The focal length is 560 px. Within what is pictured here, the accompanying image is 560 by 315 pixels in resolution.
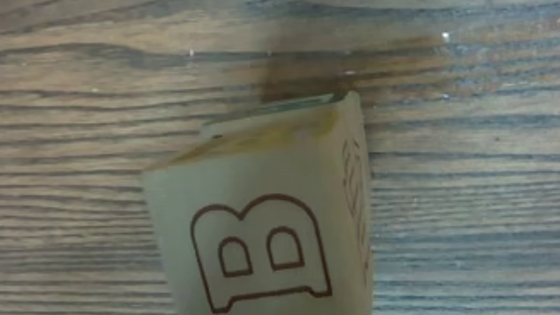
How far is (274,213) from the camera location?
80mm

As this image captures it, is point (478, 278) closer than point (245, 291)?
No

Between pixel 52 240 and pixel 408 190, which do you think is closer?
pixel 408 190

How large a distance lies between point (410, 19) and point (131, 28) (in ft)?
0.276

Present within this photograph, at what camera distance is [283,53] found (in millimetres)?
166

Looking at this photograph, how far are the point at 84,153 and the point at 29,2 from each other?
0.051 meters

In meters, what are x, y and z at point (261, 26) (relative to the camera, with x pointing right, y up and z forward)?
(-0.006, 0.039, 0.165)

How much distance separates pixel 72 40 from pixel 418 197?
0.389ft

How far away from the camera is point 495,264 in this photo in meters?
0.166

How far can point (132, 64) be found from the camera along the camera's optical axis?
17.4cm

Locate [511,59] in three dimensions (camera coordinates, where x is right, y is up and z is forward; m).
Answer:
(0.064, 0.027, 0.155)

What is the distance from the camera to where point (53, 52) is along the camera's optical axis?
17.8cm

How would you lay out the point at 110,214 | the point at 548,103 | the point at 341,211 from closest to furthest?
the point at 341,211 < the point at 548,103 < the point at 110,214

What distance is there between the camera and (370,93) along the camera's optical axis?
0.163 metres

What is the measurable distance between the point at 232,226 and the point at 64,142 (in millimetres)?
122

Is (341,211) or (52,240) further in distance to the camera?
(52,240)

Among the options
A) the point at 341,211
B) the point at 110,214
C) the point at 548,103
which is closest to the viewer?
the point at 341,211

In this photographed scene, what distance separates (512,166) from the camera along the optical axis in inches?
6.31

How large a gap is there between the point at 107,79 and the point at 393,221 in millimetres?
100

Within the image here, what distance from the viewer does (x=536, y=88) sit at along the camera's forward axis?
15.5 cm

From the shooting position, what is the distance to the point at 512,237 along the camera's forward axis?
0.164 meters

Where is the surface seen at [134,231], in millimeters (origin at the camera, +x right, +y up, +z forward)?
(-49, -25, 185)

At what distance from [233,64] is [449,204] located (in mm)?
77
